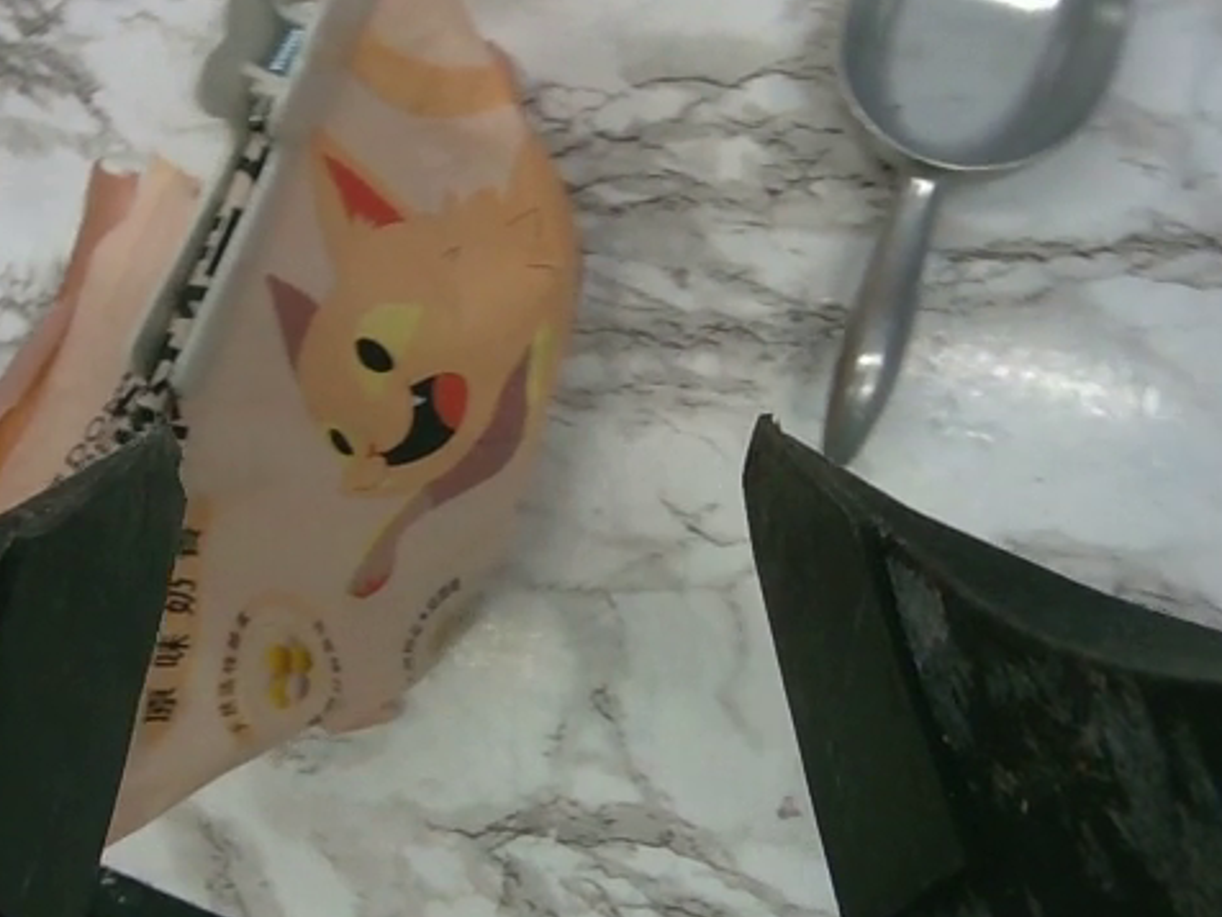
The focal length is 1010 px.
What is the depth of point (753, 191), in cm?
35.4
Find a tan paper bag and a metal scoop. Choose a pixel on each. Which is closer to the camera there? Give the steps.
Tan paper bag: pixel (345, 317), depth ≈ 25.4 cm
Metal scoop: pixel (989, 8), depth ≈ 34.0 cm
Comparison: 25.4 < 34.0
Closer to the camera: tan paper bag
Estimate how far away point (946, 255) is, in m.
0.339
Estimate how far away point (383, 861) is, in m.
0.366
